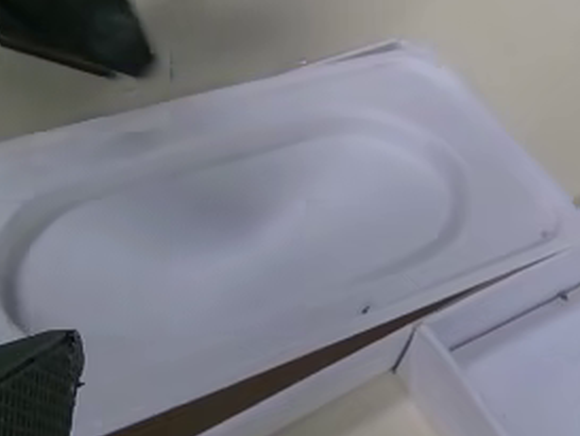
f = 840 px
Check which of point x=15, y=32 and point x=260, y=24 is farther from the camera.
point x=260, y=24

Estimate the camera's range to point x=222, y=141. Use centimeters. Round it.
25

Give me the depth of point x=538, y=164. Use centimeters. Round it.
25

Quick one: point x=160, y=215 nearer the lens than point x=226, y=398? (yes/no)
no

camera to point x=332, y=366 distance pls
Use centimeters. Round it.
20

If you measured straight from point x=538, y=164 to point x=332, y=366 with a ruler, what would you get (centimeters)? Round it.
10

